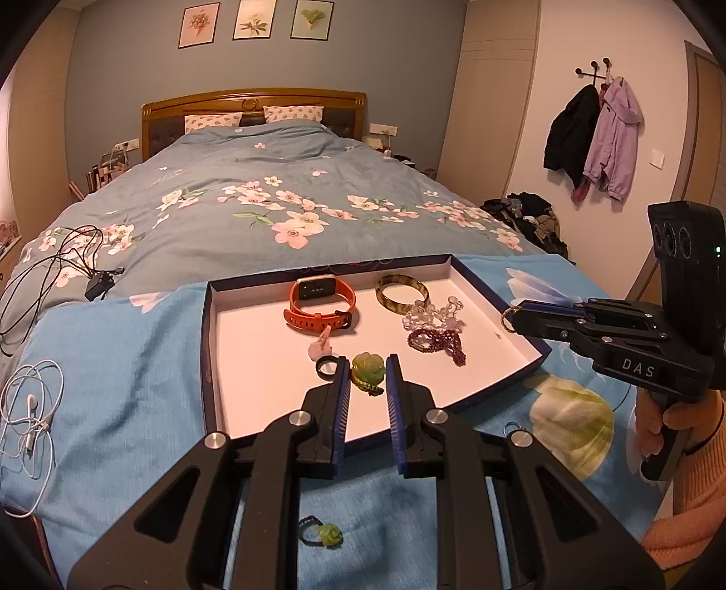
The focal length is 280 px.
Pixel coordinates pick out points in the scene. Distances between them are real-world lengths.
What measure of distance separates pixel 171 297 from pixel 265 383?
15.5 centimetres

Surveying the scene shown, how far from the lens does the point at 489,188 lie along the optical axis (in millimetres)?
1966

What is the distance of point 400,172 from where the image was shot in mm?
1221

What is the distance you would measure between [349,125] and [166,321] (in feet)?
7.13

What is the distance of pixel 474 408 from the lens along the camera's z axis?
20.8cm

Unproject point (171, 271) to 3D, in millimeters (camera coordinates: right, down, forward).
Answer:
(-324, -35, 384)

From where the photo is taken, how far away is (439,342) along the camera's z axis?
0.26m

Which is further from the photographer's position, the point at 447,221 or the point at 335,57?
the point at 335,57

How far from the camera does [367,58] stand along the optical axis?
1679 mm

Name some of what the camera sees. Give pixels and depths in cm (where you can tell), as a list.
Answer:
- small gold ring (507, 317)
- tray (210, 354): 19.3 cm
- green rose pendant (369, 366): 12.2 cm

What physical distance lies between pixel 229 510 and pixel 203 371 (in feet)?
0.46

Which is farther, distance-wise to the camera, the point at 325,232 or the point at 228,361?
the point at 325,232

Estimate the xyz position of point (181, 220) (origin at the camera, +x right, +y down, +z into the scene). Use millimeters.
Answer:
(-398, -156, 491)

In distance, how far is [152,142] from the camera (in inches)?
55.60

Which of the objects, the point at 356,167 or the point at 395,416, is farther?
the point at 356,167

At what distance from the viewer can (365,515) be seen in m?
0.13

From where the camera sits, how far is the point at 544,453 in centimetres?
5.6

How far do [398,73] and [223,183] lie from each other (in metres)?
2.04
